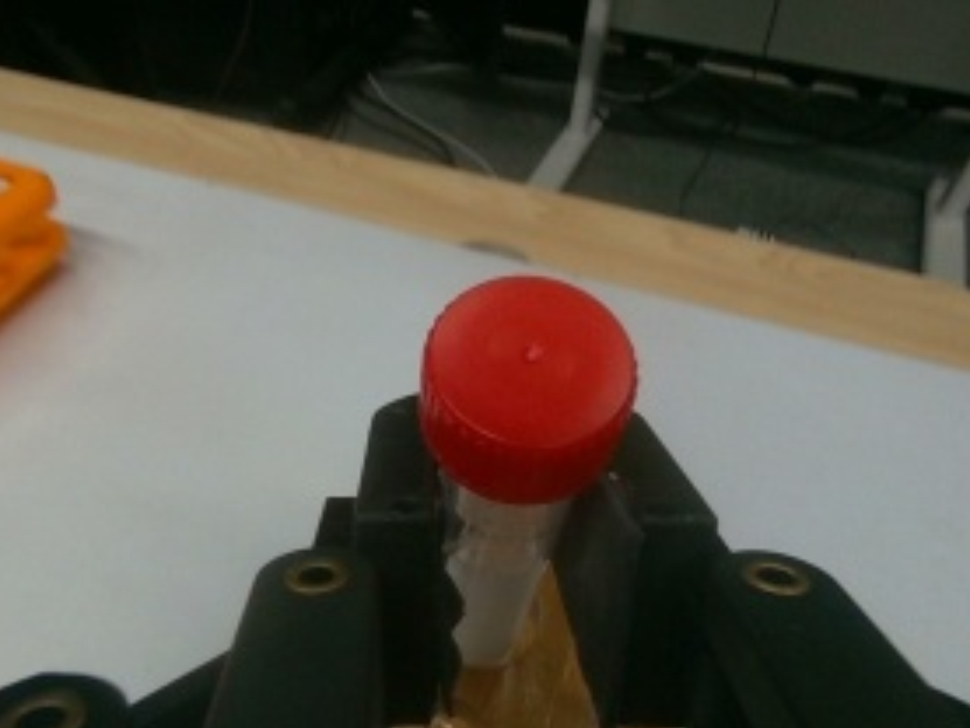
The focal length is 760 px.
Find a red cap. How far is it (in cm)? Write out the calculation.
Location: (527, 355)
Edges: (528, 278), (528, 502)
Size in the image = 502 − 278 = 224 px
Physical size ≈ 2.5 cm
Distance = focal length × physical size ÷ size in the image = 760 × 2.5 ÷ 224 = 8.5 cm
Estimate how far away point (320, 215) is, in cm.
38.7
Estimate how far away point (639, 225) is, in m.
0.42
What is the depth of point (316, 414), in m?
0.30
